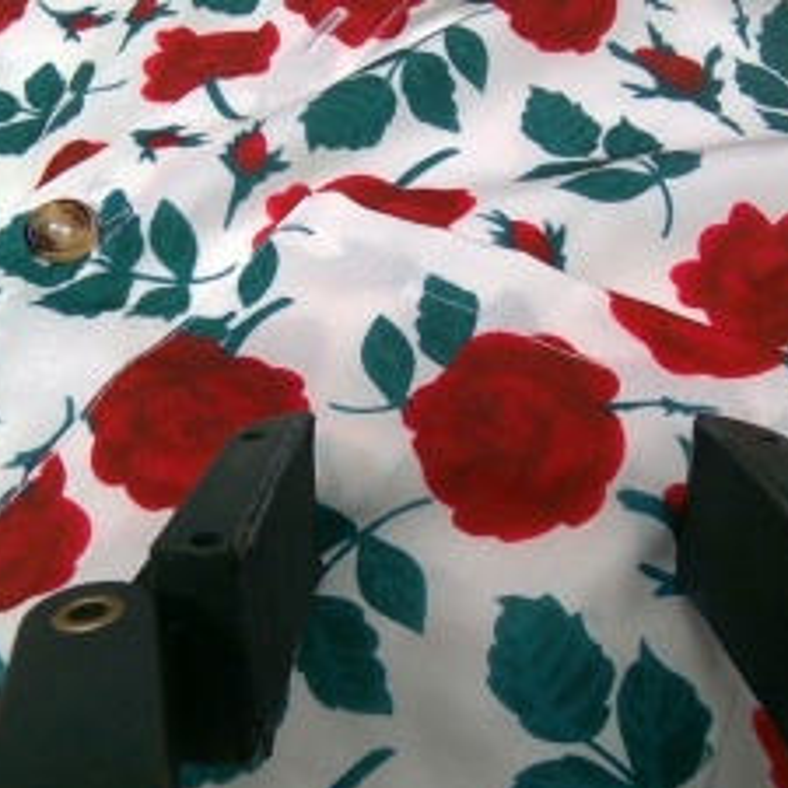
will need to grip the button, how wide is it
I need it in mm.
Answer:
Probably around 13 mm.
